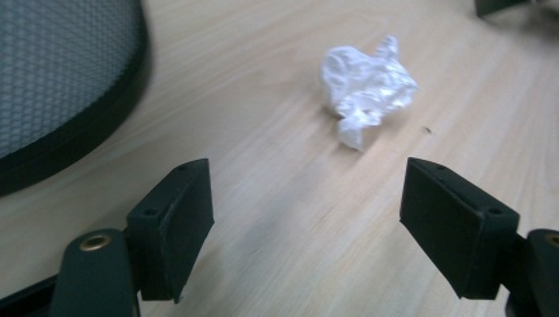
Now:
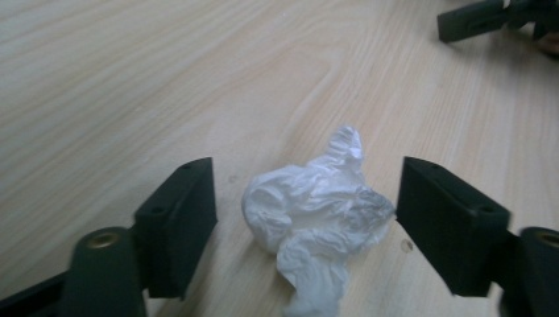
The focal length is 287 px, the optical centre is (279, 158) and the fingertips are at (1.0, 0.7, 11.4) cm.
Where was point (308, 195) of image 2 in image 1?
[359, 68]
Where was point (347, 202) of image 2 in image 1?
[383, 74]
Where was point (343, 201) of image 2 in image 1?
[381, 73]
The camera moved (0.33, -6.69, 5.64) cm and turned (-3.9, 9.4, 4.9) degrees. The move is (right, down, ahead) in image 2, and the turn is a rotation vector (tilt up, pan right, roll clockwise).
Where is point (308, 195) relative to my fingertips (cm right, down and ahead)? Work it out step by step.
In image 1: (359, 68)
Lens distortion: small
Corrected for the turn = (359, 68) rotated by (3.9, -9.4, -4.9) degrees = (303, 45)
Disparity in y = 45 - 195 = -150 px
Pixels from centre = 45 - 158 = -113 px
Depth = (focal length · move down - pixels from centre · move ahead) / disparity = (287 · (-6.69) - (-113) · 5.64) / (-150) = (-1920.03 - (-637.32)) / (-150) = -1282.71 / (-150) = 8.6 cm
Right of the camera = (x - centre x) · depth / focal length = (308 - 279) · 8.6 / 287 = 0.9 cm
Down from the camera = (y - centre y) · depth / focal length = (195 - 158) · 8.6 / 287 = 1.1 cm
Offset = (right, down, depth) - fingertips = (0.9, 1.1, 8.6) - (1.0, 0.7, 11.4) = (-0.1, 0.4, -2.8) cm
Would closing now pinch that exact spot? maybe
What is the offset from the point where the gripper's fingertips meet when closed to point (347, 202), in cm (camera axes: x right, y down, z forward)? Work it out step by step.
In image 1: (383, 74)
Lens distortion: small
Corrected for the turn = (383, 74) rotated by (3.9, -9.4, -4.9) degrees = (326, 50)
Disparity in y = 50 - 202 = -152 px
Pixels from centre = 50 - 158 = -108 px
Depth = (focal length · move down - pixels from centre · move ahead) / disparity = (287 · (-6.69) - (-108) · 5.64) / (-152) = (-1920.03 - (-609.12)) / (-152) = -1310.91 / (-152) = 8.6 cm
Right of the camera = (x - centre x) · depth / focal length = (347 - 279) · 8.6 / 287 = 2.0 cm
Down from the camera = (y - centre y) · depth / focal length = (202 - 158) · 8.6 / 287 = 1.3 cm
Offset = (right, down, depth) - fingertips = (2.0, 1.3, 8.6) - (1.0, 0.7, 11.4) = (1.0, 0.6, -2.8) cm
Would closing now pinch that exact spot? maybe
